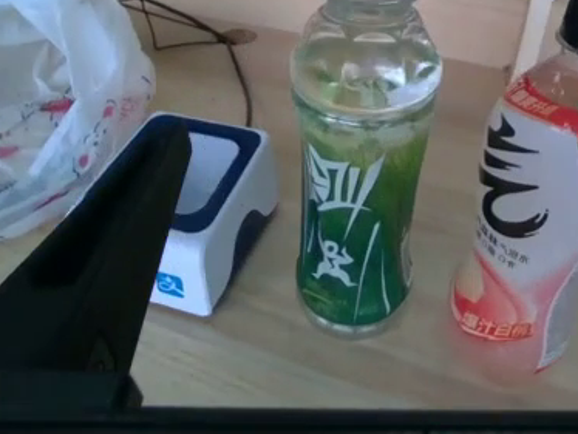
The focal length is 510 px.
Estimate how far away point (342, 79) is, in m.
0.199
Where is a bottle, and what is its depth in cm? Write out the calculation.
Position in the image: (365, 70)
Opposite edges: (299, 115), (431, 115)
Size in the image = 431 - 299 = 132 px
True size ≈ 5.6 cm
Distance = focal length * true size / size in the image = 510 * 5.6 / 132 = 21.6 cm
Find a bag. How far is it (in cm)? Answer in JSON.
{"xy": [8, 73], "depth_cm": 51.6}
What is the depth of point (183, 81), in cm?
54.2
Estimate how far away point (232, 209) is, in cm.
30.8
